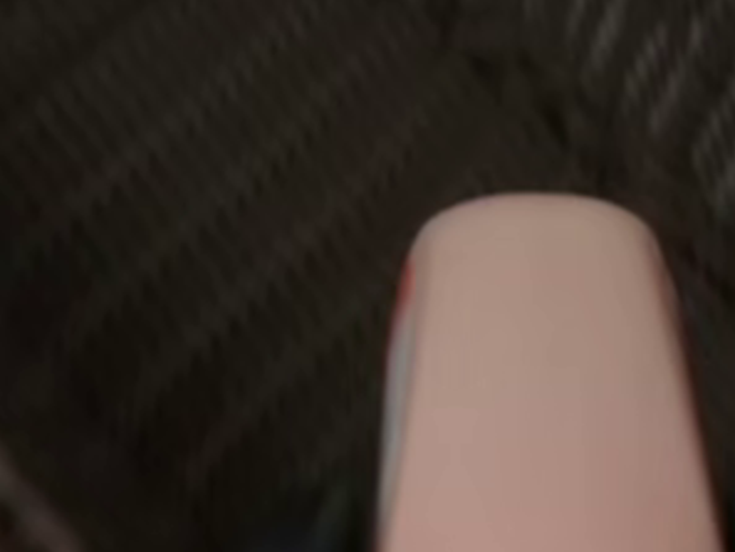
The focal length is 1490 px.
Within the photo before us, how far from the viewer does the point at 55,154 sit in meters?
0.377

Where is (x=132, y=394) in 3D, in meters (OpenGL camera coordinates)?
(-0.054, -0.027, -0.356)

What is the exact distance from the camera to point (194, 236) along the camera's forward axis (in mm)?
370

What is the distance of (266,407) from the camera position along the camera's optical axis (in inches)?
14.00

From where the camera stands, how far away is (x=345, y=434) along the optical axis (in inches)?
13.94

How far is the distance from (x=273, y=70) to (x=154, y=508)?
0.114 metres

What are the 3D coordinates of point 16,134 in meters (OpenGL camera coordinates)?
(-0.087, 0.035, -0.379)

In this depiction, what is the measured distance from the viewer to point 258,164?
37.6 centimetres

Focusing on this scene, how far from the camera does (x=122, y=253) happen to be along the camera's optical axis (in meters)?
0.369

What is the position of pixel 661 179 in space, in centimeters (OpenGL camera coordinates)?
(7.4, 2.4, -37.1)

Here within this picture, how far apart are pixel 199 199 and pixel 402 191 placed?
5.0 cm

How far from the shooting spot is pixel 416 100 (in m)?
0.381

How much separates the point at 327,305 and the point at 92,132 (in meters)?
0.075

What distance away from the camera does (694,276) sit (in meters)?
0.371

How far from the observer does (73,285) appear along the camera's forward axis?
1.201 feet
